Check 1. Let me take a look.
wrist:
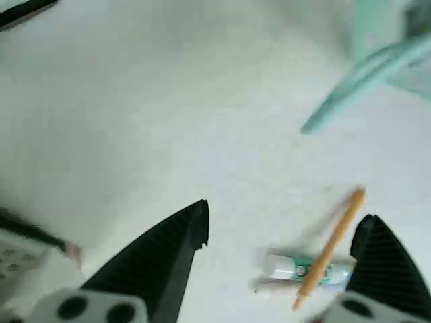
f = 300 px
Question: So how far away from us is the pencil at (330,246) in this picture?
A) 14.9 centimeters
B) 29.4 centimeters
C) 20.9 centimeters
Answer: B

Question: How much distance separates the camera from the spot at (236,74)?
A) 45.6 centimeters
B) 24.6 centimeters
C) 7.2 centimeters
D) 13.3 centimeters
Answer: B

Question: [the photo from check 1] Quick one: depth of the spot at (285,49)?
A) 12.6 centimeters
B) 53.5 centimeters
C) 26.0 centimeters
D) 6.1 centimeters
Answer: C

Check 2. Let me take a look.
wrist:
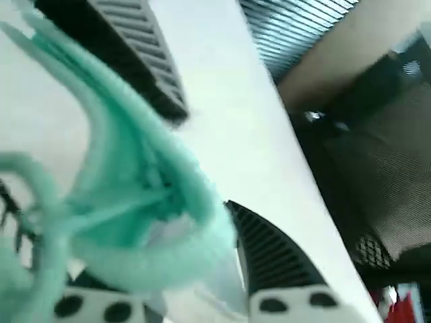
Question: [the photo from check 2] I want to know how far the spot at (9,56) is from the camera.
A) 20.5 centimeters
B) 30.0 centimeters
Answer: B

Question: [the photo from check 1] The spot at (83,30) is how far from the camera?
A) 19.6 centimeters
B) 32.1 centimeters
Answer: A

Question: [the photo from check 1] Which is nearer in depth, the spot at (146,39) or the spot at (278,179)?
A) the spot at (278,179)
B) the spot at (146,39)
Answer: B

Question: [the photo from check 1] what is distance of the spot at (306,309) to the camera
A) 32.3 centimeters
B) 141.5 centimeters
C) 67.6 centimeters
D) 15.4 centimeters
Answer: A

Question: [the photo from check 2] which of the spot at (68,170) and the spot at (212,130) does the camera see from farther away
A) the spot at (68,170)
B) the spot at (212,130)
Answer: B

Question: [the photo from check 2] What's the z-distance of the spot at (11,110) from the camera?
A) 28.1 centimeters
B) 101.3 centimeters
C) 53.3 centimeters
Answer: A

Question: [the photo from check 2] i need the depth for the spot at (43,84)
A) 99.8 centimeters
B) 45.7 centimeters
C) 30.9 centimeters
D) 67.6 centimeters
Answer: C

